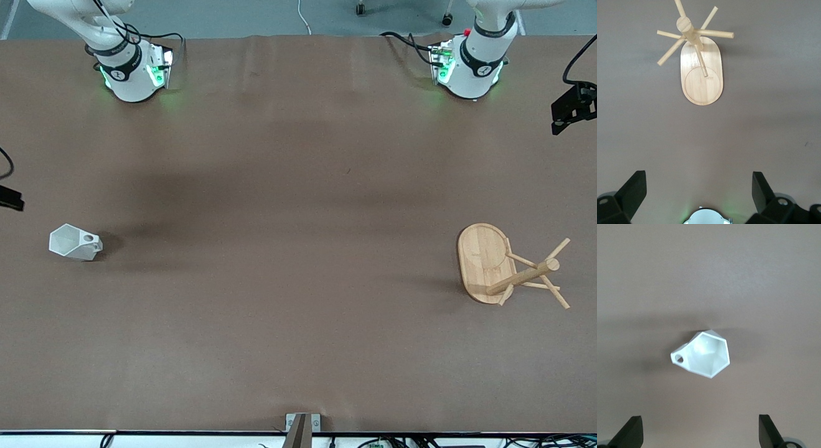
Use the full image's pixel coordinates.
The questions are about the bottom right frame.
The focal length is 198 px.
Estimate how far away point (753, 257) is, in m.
0.402
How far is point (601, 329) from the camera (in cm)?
43.1
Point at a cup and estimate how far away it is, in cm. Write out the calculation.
Position in the image: (705, 353)
Endpoints: (686, 369), (725, 339)
Size in pixels = sqrt((725 - 686)^2 + (369 - 339)^2) = 49 px
Actual size: about 9.6 cm
Distance from the camera = focal length * actual size / size in pixels = 198 * 9.6 / 49 = 38.8 cm
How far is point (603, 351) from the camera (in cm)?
44.4
